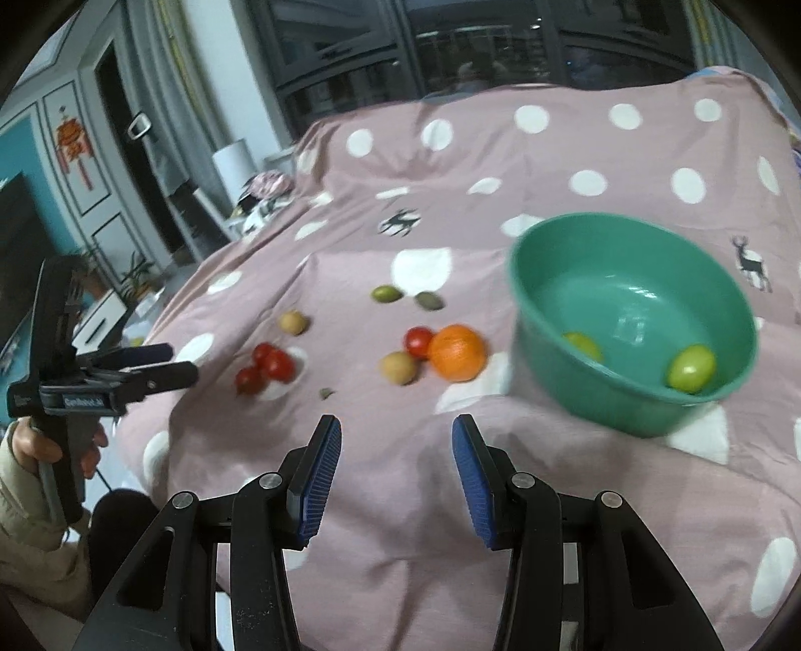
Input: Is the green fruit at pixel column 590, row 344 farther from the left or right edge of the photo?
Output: Left
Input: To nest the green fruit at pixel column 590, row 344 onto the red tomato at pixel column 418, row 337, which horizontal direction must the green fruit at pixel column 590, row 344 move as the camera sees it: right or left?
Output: Left
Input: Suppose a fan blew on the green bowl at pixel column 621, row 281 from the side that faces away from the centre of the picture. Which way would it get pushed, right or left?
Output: Left
